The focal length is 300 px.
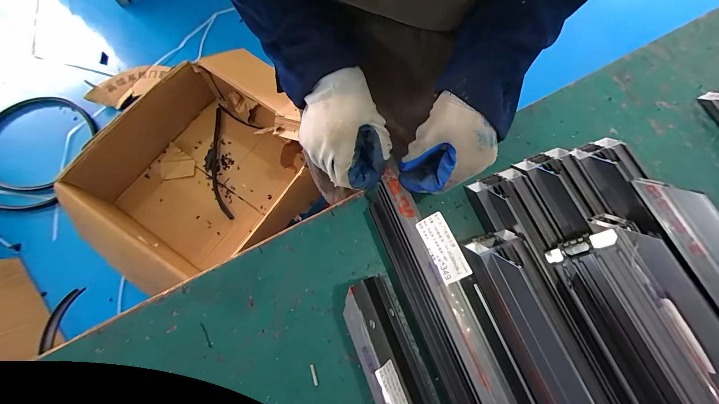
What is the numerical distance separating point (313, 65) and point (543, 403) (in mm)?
396

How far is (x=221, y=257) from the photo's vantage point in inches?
44.04

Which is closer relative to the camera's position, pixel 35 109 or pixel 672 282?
pixel 672 282

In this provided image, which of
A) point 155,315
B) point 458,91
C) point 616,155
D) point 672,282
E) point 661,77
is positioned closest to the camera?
point 458,91

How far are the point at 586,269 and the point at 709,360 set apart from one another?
11.8 cm

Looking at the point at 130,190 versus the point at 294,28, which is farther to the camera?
the point at 130,190

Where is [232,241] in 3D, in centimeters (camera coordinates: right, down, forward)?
(-48.3, 14.8, 115.2)

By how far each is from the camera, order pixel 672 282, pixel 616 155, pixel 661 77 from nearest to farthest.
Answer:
pixel 672 282
pixel 616 155
pixel 661 77

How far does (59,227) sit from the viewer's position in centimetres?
113.6

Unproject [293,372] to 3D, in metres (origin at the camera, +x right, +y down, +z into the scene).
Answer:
(-0.074, 0.194, 0.345)

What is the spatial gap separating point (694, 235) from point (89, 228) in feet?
4.097

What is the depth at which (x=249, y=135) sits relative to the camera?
4.236 feet

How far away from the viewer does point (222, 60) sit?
1.192 meters

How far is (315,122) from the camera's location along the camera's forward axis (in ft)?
0.949

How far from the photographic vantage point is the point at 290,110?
1079 millimetres

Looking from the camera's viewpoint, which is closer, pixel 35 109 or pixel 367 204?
pixel 367 204

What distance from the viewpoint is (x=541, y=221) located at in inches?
15.25

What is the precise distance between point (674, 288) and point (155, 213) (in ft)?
4.564

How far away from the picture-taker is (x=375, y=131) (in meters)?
0.298

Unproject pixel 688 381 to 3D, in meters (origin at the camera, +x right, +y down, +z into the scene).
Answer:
(0.310, 0.169, 0.286)

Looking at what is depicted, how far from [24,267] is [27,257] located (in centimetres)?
4.0

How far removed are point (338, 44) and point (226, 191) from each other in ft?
3.471

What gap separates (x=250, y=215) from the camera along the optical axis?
118.2 cm
